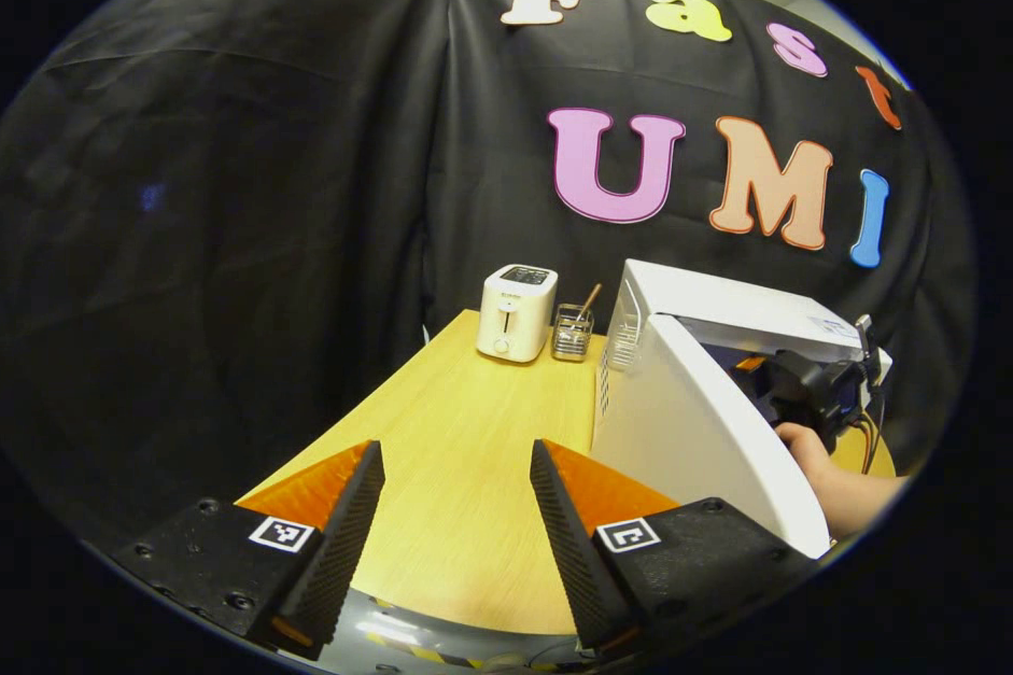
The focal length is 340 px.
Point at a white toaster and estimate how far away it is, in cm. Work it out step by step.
Pixel: (521, 285)
Opposite edges: (480, 306), (549, 318)
Apparent size = √((549 − 480)² + (318 − 306)²) = 70 px
Real size ≈ 12.7 cm
Distance = focal length × real size / apparent size = 340 × 12.7 / 70 = 61.7 cm
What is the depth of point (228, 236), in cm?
40.9
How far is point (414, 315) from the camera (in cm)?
89.3
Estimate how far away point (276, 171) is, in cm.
45.6
